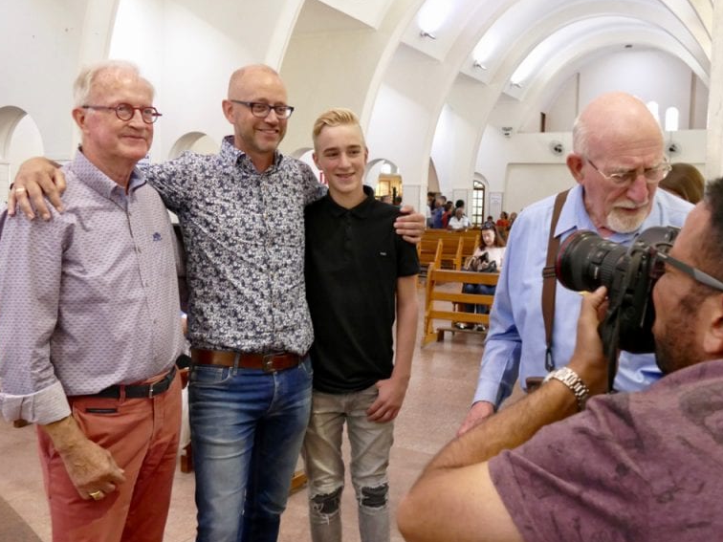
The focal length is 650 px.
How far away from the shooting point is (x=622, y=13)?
18.0 metres

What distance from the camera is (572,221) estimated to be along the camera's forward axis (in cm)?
159

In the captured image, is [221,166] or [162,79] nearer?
[221,166]

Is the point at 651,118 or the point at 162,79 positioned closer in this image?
the point at 651,118

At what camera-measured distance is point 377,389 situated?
2248 millimetres

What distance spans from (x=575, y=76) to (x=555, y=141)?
12.1ft

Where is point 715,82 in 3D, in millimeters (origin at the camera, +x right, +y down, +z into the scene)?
(1417, -754, 2516)

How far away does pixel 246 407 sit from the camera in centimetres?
193

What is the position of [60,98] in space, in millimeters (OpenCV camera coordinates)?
(-3350, -1927, 7531)

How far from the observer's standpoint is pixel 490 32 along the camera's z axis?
1686 cm

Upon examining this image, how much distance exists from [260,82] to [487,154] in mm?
21585

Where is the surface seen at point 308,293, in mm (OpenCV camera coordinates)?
(-172, 75, 2166)

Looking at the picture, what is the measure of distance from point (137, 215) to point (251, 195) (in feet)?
1.13

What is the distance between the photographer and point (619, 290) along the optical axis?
38.3 inches

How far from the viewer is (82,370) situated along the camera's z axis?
1.69m

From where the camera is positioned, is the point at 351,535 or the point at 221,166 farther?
the point at 351,535

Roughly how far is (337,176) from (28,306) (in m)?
0.98

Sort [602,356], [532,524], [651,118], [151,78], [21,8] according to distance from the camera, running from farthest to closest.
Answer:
[151,78]
[21,8]
[651,118]
[602,356]
[532,524]

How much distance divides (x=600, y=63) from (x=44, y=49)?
20.7 m

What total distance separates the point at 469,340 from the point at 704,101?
19.4 m

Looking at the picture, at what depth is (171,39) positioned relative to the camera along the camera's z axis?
10.3 metres

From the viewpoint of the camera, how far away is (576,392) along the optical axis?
3.22 ft

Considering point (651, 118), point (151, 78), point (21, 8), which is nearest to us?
point (651, 118)
